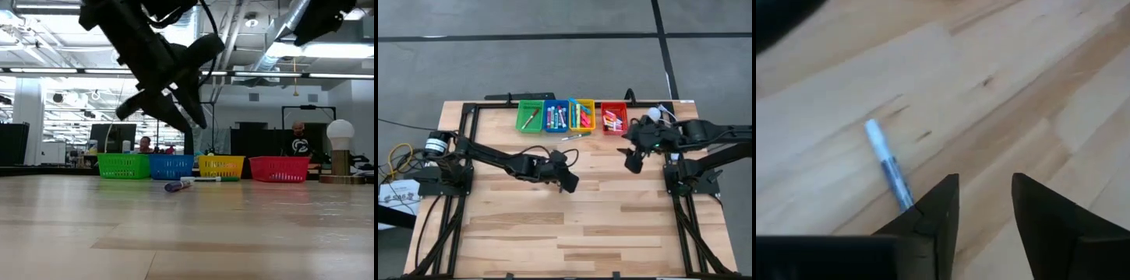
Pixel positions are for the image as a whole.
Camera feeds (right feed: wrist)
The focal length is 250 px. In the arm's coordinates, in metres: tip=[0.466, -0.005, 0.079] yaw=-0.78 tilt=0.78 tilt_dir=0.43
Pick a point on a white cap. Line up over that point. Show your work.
White cap: at (876, 138)
Spot straight below the gripper: (940, 207)
Gap right in the image ≈ -0.050 m
Gap up in the image ≈ 0.046 m
Image right, in the arm's axes = (cos(yaw), sin(yaw)) = (cos(-0.78), sin(-0.78)) = (0.711, -0.703)
Image up, in the arm's axes = (-sin(yaw), cos(yaw)) = (0.703, 0.711)
Move = gap right × image right + gap up × image up = -0.050 × (0.711, -0.703) + 0.046 × (0.703, 0.711) = (-0.003, 0.068) m
Target = tip + move = (0.466, -0.005) + (-0.003, 0.068) = (0.463, 0.063) m
Distance to move = √((-0.003)² + 0.068²) = 0.068 m
Already lined up (within 0.02 m)? 0.068 ≥ 0.02, so no
